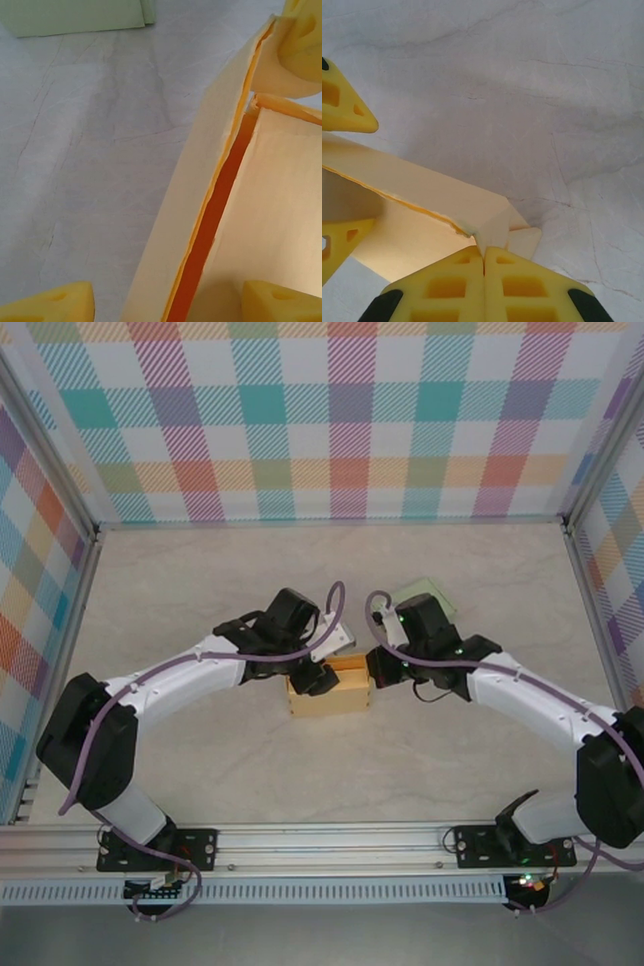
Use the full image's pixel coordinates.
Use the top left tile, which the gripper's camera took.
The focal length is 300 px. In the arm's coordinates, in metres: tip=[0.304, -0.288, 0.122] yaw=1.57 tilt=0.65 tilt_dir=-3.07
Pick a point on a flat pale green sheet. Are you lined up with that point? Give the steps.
Flat pale green sheet: pixel (69, 16)
Spot straight below the gripper: (167, 297)
Error right in the picture: about -0.069 m
Error up in the picture: about 0.170 m
Picture right, in the arm's axes = (cos(yaw), sin(yaw)) = (cos(1.57), sin(1.57)) = (0.001, 1.000)
Picture up, in the arm's axes = (-sin(yaw), cos(yaw)) = (-1.000, 0.001)
Move = error right * picture right + error up * picture up = -0.069 * (0.001, 1.000) + 0.170 * (-1.000, 0.001) = (-0.170, -0.069) m
Goal = tip + move = (0.304, -0.288) + (-0.170, -0.069) = (0.134, -0.357) m
Length of the move = sqrt((-0.170)^2 + (-0.069)^2) = 0.183 m
Lined up (within 0.02 m)? 0.183 >= 0.02, so no
